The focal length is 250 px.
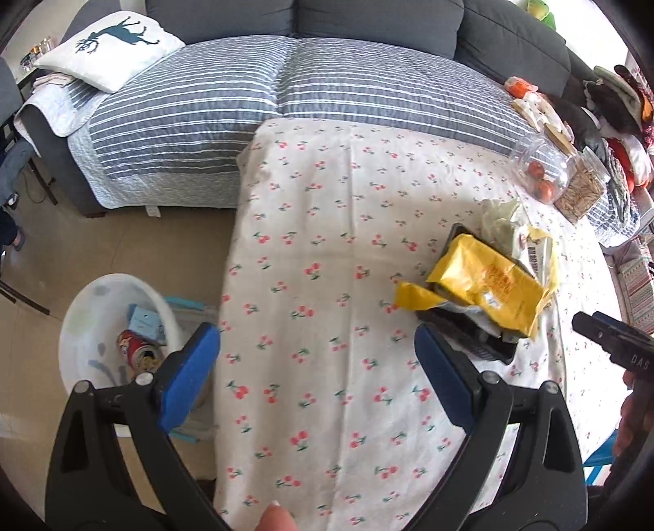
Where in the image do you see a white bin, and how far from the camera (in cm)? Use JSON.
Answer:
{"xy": [115, 327], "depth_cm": 27.4}

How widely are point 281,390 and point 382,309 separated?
0.368 feet

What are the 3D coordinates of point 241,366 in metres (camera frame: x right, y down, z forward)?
(-0.063, 0.092, 0.192)

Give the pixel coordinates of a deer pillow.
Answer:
(110, 45)

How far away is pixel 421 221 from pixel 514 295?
0.137 m

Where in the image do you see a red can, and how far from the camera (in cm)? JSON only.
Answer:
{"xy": [137, 349], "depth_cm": 25.0}

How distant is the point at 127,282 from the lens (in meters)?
0.228

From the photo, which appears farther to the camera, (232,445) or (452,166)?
(452,166)

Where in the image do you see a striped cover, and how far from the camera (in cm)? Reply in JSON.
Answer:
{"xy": [254, 102], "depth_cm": 35.4}

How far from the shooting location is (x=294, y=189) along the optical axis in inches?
11.47

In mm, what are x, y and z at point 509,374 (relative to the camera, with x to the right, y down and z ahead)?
(201, 123, 183)

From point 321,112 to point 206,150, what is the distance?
224 millimetres

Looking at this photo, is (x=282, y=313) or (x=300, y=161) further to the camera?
(x=300, y=161)

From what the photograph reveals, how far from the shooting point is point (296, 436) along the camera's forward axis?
160 millimetres

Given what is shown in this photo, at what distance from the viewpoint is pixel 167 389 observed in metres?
0.061

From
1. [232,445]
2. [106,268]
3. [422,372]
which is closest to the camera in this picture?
[232,445]

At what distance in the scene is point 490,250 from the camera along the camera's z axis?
18.6 cm

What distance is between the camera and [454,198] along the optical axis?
0.298 m

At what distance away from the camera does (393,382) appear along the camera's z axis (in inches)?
7.29

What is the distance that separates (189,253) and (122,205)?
10.02 inches

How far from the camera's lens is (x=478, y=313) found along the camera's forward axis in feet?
0.586
